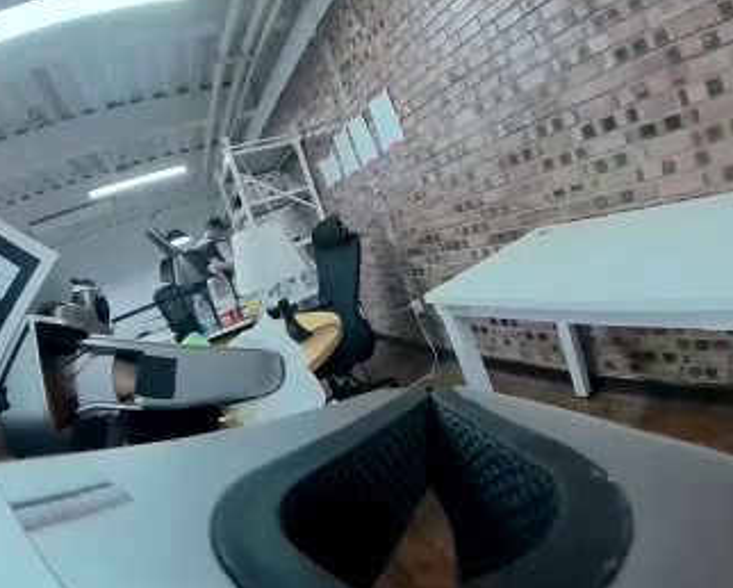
> I'd like to know the distance between pixel (438, 260) and pixel (269, 58).
A: 1.73 metres B: 2.58 metres
B: 2.58 metres
> Camera-to-table at (656, 265) range?
A: 0.50 metres B: 0.94 metres C: 1.76 metres D: 0.26 metres
A: 0.50 metres
> How far does pixel (488, 436) lie from the point of view of this shot?
A: 0.02 metres B: 0.04 metres C: 0.08 metres
C: 0.08 metres
> How far into the scene is pixel (269, 58), counting from the camera?
A: 2.75 metres B: 1.34 metres C: 5.66 metres
A: 2.75 metres
> What is the Euclidean distance between pixel (135, 69) and the table at (656, 265)?
A: 2.77 metres B: 3.93 metres
B: 3.93 metres
> Pixel (324, 121) is how far from pixel (615, 306)?
A: 0.80 metres B: 3.97 metres C: 2.33 metres D: 1.36 metres
C: 2.33 metres
> pixel (340, 140) or pixel (438, 260) nearer to camera
A: pixel (438, 260) B: pixel (340, 140)
A: pixel (438, 260)
